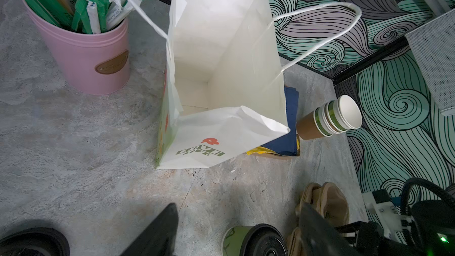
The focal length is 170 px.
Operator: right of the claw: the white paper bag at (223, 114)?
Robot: No
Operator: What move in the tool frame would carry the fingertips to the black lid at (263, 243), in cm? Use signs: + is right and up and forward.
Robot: (+4, -20, +9)
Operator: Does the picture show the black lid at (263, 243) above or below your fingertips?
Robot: Below
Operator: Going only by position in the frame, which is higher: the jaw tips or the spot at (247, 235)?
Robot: The jaw tips
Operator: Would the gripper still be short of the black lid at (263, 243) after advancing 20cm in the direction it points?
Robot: No
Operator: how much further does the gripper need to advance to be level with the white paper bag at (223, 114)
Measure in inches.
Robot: 3
